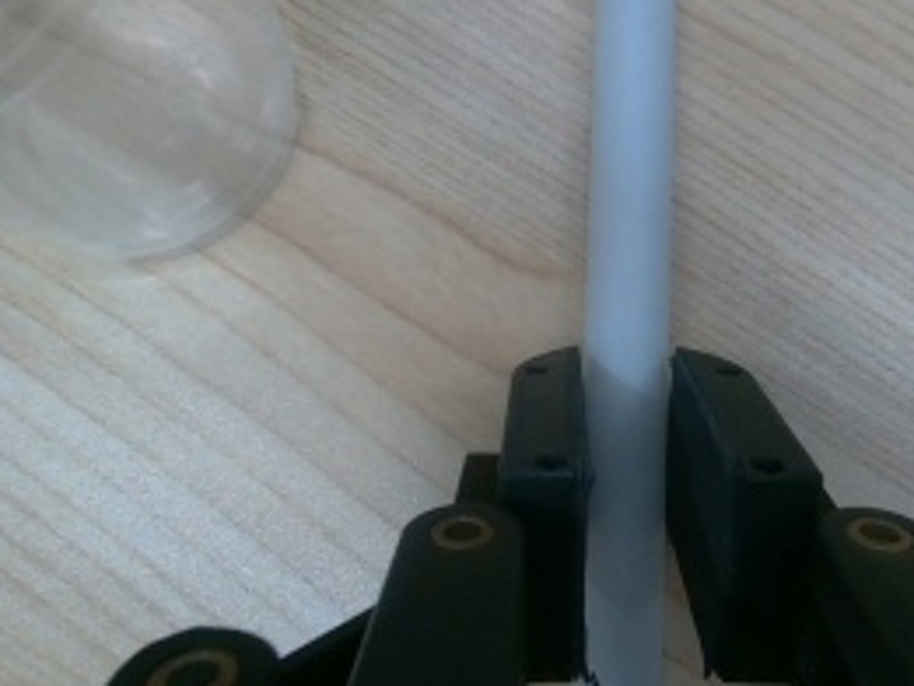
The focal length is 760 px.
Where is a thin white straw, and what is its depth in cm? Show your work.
Pixel: (625, 187)
Edge pixels: (582, 380), (666, 382)
Size in the image = √((666 − 582)² + (382 − 380)²) = 84 px
Actual size ≈ 1.0 cm
Distance = focal length × actual size / size in the image = 760 × 1.0 / 84 = 9.0 cm
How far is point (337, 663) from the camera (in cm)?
6.7
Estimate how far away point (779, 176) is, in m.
0.116
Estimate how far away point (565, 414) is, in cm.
8.3
